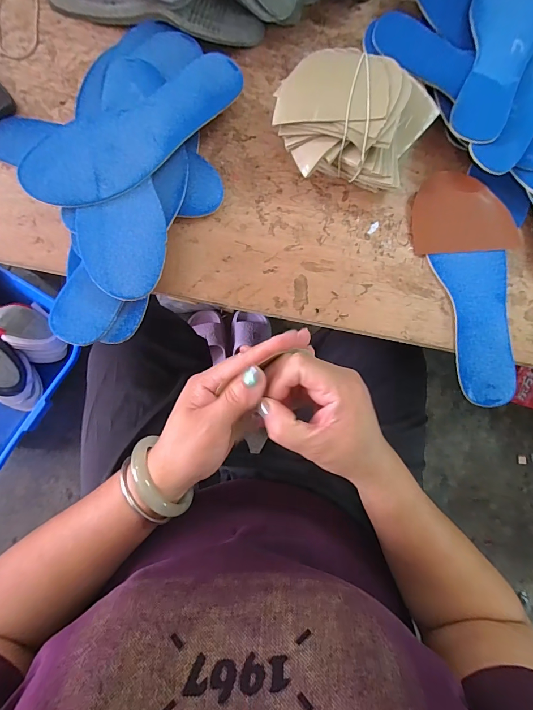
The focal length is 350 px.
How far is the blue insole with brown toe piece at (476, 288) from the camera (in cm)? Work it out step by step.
Endpoints: (480, 170), (465, 398)
Actual size ≈ 24.8 cm
Apparent size = √((480 - 465)² + (398 - 170)²) = 228 px
Depth = focal length × actual size / apparent size = 350 × 24.8 / 228 = 38.1 cm
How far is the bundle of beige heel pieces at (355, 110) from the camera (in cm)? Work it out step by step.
Endpoints: (273, 112), (439, 112)
Actual size ≈ 17.6 cm
Apparent size = 439 - 273 = 166 px
Depth = focal length × actual size / apparent size = 350 × 17.6 / 166 = 37.1 cm
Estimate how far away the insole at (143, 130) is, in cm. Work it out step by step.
Endpoints: (25, 191), (242, 82)
Actual size ≈ 24.0 cm
Apparent size = √((242 - 25)² + (191 - 82)²) = 243 px
Depth = focal length × actual size / apparent size = 350 × 24.0 / 243 = 34.6 cm
